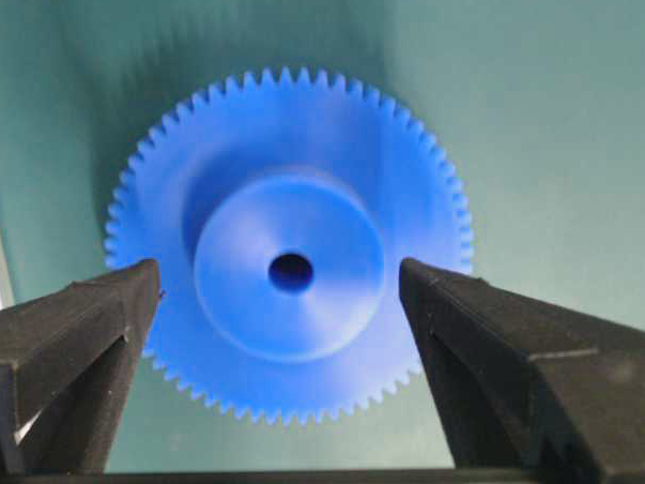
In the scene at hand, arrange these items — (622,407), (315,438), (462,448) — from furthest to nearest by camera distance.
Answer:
1. (315,438)
2. (462,448)
3. (622,407)

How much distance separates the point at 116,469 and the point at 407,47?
0.168 meters

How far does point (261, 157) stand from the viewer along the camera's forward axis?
0.617 ft

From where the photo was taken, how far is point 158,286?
6.42 inches

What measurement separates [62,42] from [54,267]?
0.222 feet

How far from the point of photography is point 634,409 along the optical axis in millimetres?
90

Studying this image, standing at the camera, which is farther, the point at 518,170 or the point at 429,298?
the point at 518,170

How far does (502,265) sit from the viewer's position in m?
0.217

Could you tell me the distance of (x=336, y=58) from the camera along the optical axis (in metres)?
0.197

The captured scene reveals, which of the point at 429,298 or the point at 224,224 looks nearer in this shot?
the point at 429,298

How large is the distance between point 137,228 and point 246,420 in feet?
0.253

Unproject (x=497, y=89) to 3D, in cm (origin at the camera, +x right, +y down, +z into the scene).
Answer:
(5.2, -4.5, 20.1)

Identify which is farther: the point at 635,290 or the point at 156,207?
the point at 635,290

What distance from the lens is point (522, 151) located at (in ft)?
0.678

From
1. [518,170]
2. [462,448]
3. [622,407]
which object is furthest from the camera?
[518,170]

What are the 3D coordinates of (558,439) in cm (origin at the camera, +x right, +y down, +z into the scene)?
(3.2, 2.6, 9.2)

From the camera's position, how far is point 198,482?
0.080 m

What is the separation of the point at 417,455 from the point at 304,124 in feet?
0.397

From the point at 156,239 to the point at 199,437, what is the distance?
7.5cm

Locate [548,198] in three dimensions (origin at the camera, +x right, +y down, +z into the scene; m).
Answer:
(0.069, -0.013, 0.211)

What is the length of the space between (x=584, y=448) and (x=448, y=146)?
0.437 ft

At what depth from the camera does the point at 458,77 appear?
20.0 cm

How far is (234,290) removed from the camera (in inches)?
7.54
